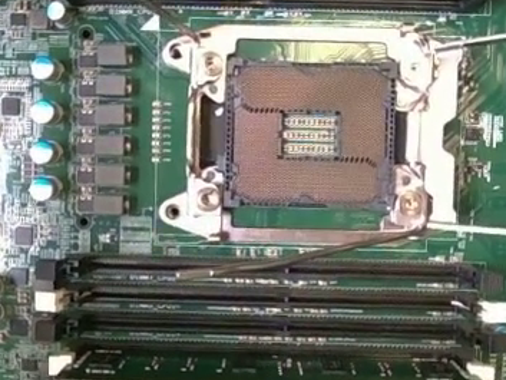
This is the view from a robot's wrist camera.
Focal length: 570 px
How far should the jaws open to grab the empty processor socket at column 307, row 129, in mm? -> 57 mm.
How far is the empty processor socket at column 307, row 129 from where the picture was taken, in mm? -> 199 mm.
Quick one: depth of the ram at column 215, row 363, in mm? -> 189 mm.
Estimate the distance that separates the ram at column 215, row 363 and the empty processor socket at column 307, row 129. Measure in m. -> 0.086 m.
